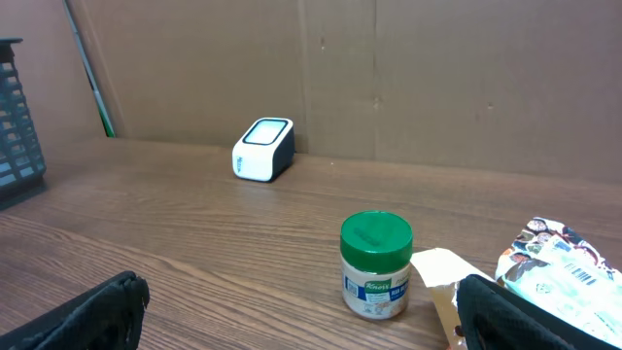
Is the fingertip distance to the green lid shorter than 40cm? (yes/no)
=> Yes.
